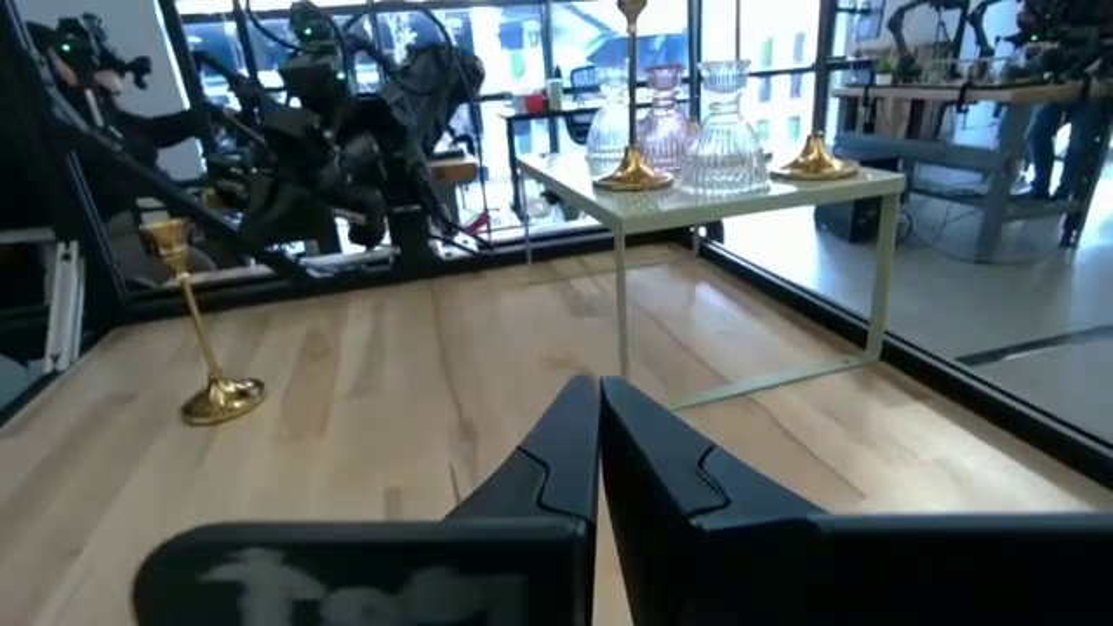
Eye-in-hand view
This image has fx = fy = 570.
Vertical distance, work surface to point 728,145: 183mm.
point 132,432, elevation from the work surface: 0mm.
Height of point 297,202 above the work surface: 146mm.
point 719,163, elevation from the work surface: 172mm.
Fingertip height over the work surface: 185mm.
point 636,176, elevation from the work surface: 160mm.
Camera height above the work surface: 246mm.
